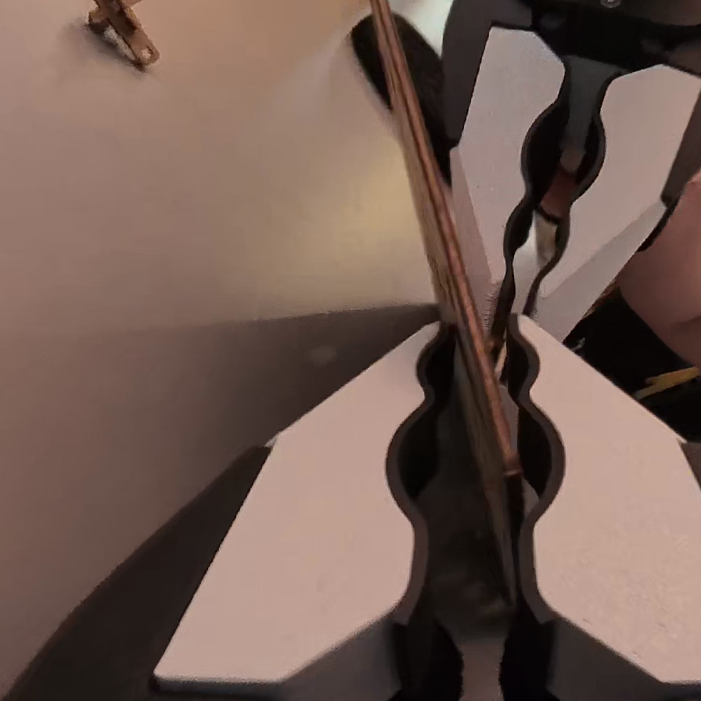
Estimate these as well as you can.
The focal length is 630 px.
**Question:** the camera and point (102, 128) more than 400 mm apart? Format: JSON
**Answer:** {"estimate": false}

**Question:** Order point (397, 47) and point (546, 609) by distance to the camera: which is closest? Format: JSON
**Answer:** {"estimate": "point (546, 609)"}

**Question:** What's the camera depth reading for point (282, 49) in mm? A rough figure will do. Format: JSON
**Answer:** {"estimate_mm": 341}

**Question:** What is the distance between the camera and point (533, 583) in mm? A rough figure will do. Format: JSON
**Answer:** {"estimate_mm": 69}

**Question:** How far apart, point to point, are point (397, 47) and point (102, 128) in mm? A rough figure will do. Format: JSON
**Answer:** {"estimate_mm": 109}

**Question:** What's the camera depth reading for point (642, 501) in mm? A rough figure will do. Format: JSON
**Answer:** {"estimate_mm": 77}

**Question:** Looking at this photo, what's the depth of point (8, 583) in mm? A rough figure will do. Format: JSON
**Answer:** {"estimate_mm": 135}

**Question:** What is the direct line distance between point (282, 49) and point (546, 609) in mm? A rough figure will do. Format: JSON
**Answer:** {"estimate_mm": 332}

